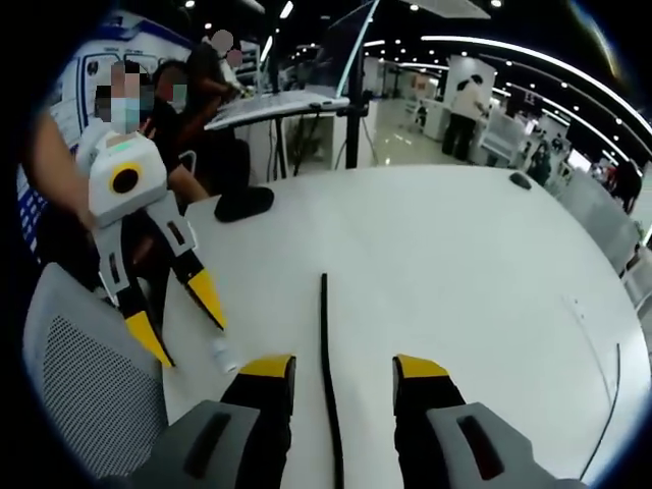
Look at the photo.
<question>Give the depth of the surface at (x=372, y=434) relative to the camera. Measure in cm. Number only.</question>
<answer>13</answer>
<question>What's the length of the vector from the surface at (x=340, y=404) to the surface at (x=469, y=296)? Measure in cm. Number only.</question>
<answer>19</answer>
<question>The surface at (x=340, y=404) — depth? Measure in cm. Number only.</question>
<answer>15</answer>
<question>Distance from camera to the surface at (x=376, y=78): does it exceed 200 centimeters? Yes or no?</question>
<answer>yes</answer>
